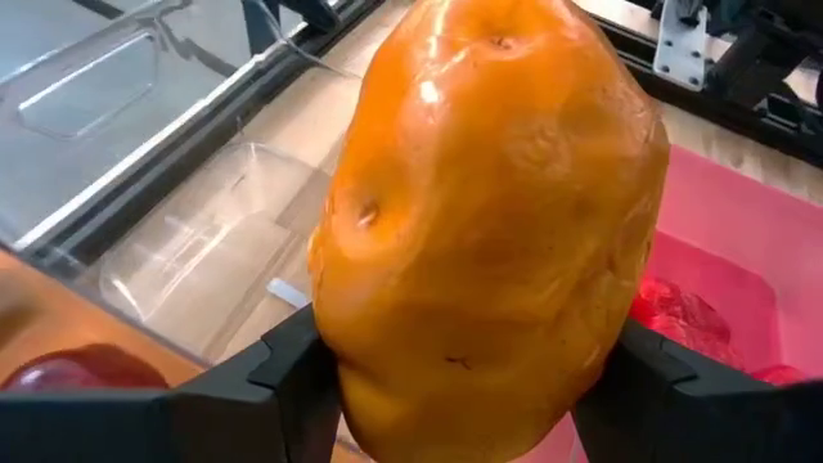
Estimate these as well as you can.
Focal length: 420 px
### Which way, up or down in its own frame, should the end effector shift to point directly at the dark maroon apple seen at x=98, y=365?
down

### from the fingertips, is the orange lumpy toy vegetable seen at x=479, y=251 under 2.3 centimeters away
No.

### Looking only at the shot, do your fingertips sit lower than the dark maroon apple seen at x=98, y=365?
No.

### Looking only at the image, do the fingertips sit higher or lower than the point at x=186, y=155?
Lower.

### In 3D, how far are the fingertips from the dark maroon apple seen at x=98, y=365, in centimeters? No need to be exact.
14

